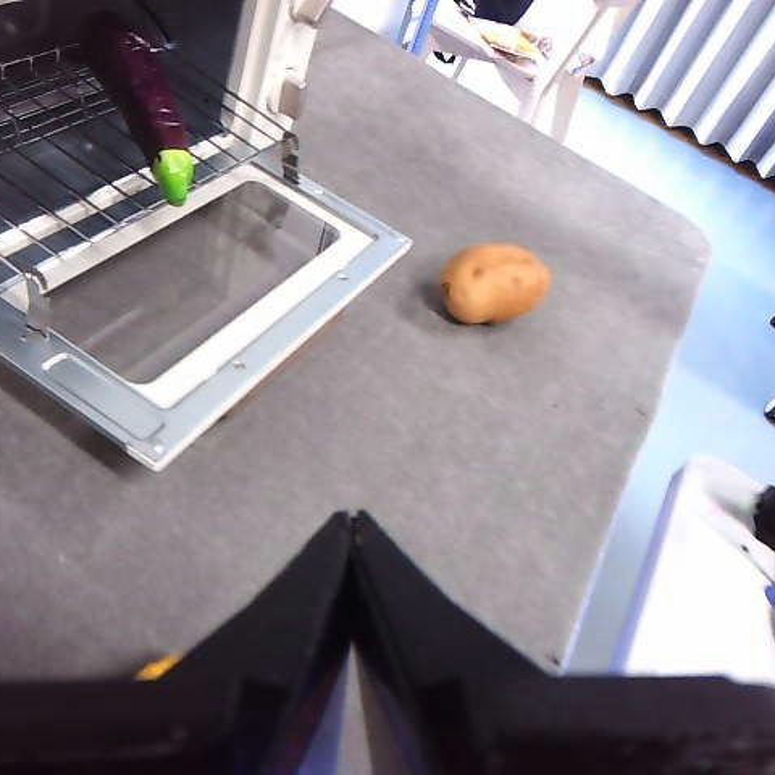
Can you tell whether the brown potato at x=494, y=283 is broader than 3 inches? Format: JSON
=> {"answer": false}
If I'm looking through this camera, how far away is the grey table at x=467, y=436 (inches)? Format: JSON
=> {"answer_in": 20.1}
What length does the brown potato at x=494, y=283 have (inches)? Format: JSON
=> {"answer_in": 3.4}
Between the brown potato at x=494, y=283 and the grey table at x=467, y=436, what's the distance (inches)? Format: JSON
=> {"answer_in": 5.0}
